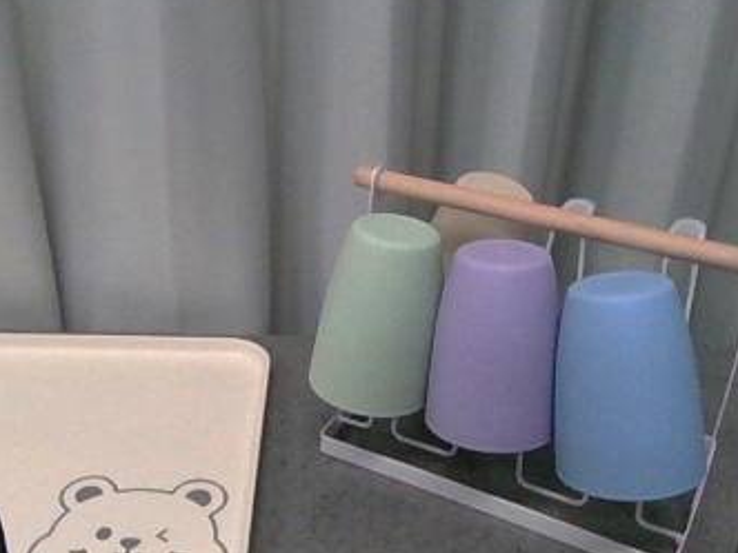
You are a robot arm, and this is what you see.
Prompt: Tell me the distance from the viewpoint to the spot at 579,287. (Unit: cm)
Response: roughly 47.8 centimeters

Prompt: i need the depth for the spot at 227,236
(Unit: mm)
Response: roughly 698 millimeters

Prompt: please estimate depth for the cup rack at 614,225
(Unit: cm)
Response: roughly 51.2 centimeters

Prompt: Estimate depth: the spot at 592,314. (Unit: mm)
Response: roughly 463 millimeters

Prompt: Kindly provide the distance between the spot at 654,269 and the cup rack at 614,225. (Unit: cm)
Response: roughly 3.8 centimeters

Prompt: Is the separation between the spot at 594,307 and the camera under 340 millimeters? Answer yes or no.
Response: no

